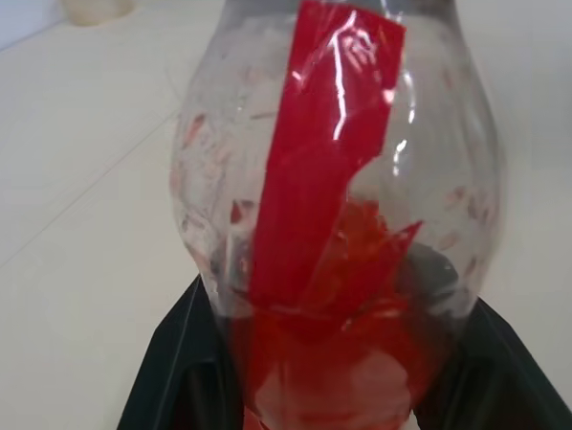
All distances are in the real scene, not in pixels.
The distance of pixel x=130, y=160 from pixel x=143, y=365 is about 24.8 centimetres.
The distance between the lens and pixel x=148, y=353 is 6.4 centimetres.
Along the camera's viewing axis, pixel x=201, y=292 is 7.5 centimetres out.
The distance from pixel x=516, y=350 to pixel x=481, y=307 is 1.1 centimetres.
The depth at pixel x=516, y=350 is 6.6 centimetres.
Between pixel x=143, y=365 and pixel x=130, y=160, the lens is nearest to pixel x=143, y=365.
